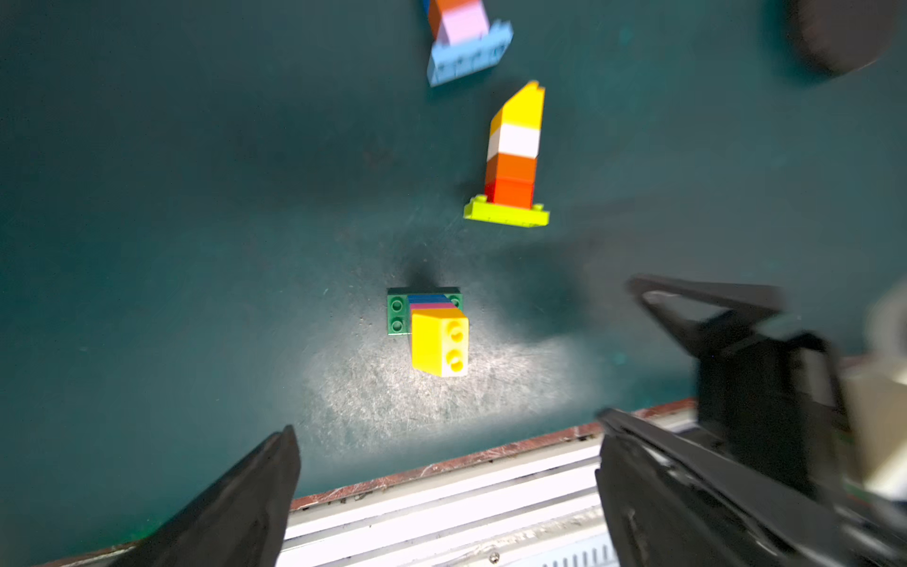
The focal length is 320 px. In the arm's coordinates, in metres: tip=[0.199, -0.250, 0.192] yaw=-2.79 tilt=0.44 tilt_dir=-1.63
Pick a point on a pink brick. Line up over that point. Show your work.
Pink brick: at (464, 22)
Where the gripper would land: (418, 350)
Gap right in the image: about 0.041 m
Gap up in the image: about 0.215 m
Image right, in the arm's axes = (cos(yaw), sin(yaw)) = (cos(-2.79), sin(-2.79)) = (-0.939, -0.344)
Image up, in the arm's axes = (-sin(yaw), cos(yaw)) = (0.344, -0.939)
Move = gap right * image right + gap up * image up = 0.041 * (-0.939, -0.344) + 0.215 * (0.344, -0.939) = (0.035, -0.216) m
Target = tip + move = (0.199, -0.250) + (0.035, -0.216) = (0.234, -0.466) m
Distance to move = sqrt(0.035^2 + (-0.216)^2) = 0.219 m
Lined up to begin with (within 0.02 m)? 0.219 >= 0.02, so no
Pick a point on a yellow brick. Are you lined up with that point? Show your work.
Yellow brick: at (439, 327)
Where the gripper would land: (418, 350)
Gap right in the image: about 0.012 m
Gap up in the image: about 0.017 m
Image right, in the arm's axes = (cos(yaw), sin(yaw)) = (cos(-2.79), sin(-2.79)) = (-0.939, -0.344)
Image up, in the arm's axes = (-sin(yaw), cos(yaw)) = (0.344, -0.939)
Move = gap right * image right + gap up * image up = 0.012 * (-0.939, -0.344) + 0.017 * (0.344, -0.939) = (-0.005, -0.020) m
Target = tip + move = (0.199, -0.250) + (-0.005, -0.020) = (0.194, -0.270) m
Distance to move = sqrt((-0.005)^2 + (-0.020)^2) = 0.021 m
Lined up (within 0.02 m)? 0.021 >= 0.02, so no
